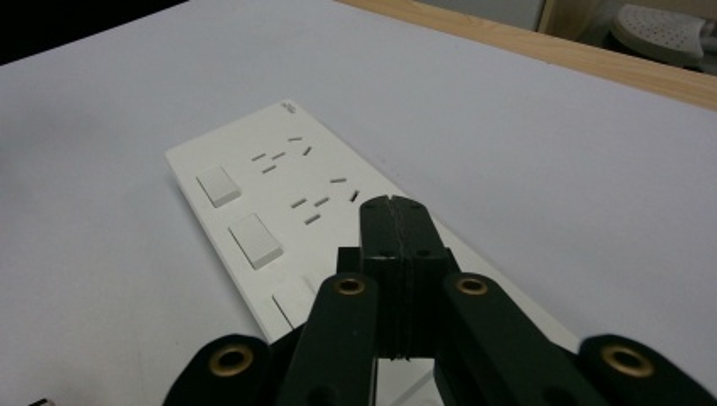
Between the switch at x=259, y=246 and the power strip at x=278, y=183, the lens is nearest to the switch.
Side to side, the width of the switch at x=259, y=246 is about 1.3 centimetres.
